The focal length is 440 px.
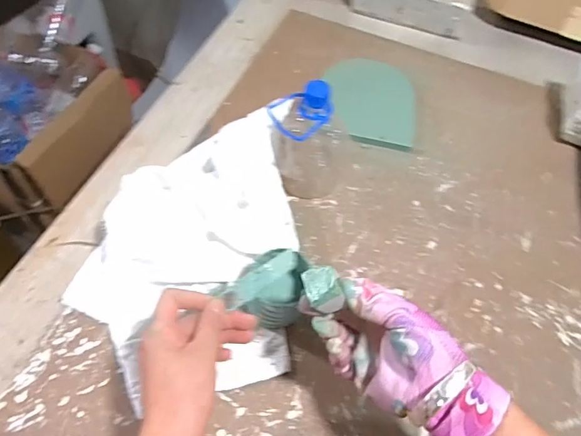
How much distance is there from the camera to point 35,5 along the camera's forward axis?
131.5cm

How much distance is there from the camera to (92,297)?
0.47m

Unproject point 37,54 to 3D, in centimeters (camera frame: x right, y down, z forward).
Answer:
(-74.9, -48.2, 130.8)

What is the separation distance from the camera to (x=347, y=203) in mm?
571

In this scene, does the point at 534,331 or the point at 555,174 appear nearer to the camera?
the point at 534,331

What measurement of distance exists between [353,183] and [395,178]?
0.198ft

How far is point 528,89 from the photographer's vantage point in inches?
28.35

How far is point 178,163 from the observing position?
570 millimetres

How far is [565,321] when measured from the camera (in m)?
0.51

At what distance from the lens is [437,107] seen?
2.214 ft

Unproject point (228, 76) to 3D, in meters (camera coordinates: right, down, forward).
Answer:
(-0.098, -0.224, 0.700)

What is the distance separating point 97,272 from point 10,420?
152 mm

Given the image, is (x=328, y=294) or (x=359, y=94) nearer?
(x=328, y=294)

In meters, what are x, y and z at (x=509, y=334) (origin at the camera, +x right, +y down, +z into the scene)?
(0.242, 0.129, 0.489)

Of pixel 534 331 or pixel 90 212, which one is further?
pixel 90 212

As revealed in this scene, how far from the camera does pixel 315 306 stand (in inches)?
13.49

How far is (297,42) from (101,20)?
125.5 cm

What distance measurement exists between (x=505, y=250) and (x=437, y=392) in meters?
0.32

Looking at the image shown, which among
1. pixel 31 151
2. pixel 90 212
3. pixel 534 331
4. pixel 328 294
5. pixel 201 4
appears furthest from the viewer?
pixel 201 4

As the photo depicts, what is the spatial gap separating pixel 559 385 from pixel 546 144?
0.37m

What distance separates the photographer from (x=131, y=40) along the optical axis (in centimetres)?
179.1

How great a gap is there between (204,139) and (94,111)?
0.83 meters

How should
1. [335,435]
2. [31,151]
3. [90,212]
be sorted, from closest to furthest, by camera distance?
[335,435] < [90,212] < [31,151]
